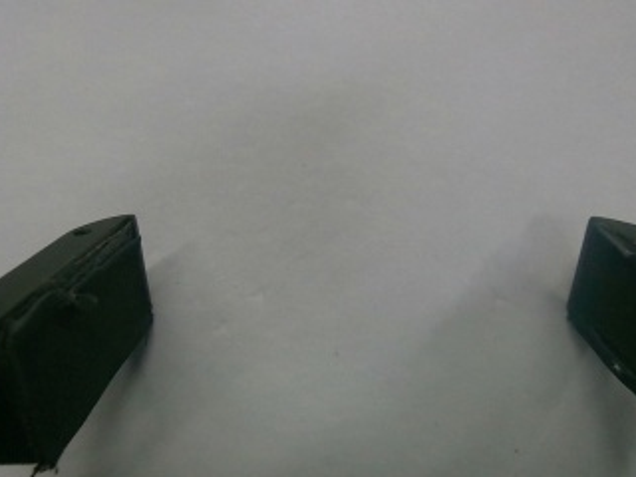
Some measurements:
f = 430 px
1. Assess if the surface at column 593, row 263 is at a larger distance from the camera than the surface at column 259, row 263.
No.
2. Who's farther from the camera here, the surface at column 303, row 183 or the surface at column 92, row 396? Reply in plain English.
It would be the surface at column 303, row 183.
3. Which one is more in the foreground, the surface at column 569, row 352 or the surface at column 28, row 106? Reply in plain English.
Pretty sure it's the surface at column 569, row 352.
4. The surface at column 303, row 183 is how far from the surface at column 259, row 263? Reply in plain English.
Looks like 23mm.
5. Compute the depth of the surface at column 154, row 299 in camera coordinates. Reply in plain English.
Approximately 98mm.
